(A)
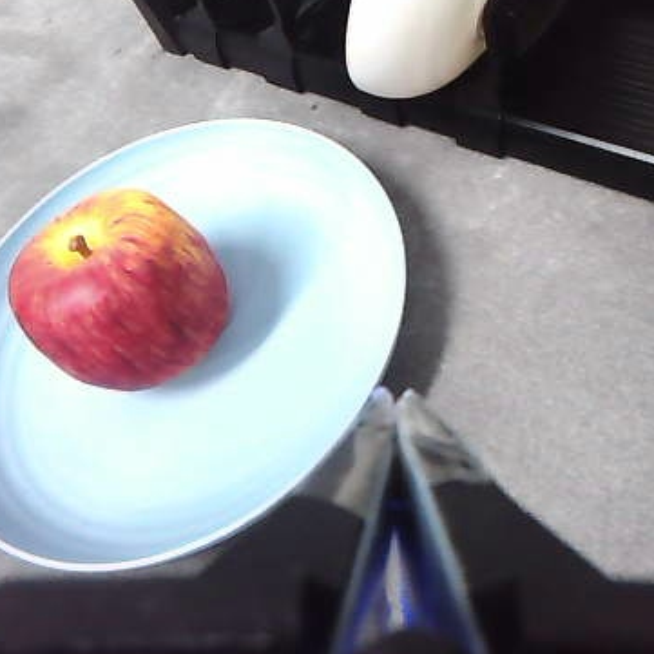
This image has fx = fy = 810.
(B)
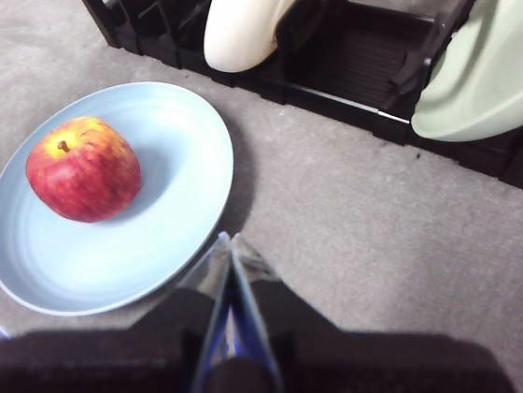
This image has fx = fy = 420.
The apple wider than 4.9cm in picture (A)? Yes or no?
Yes
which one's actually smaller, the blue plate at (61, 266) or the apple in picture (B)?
The apple
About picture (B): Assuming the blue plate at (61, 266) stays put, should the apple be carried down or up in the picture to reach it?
Down
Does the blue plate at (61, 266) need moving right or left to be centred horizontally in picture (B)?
Right
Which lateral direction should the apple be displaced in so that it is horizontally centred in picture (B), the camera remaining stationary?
Right
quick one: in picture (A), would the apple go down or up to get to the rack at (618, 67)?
Up
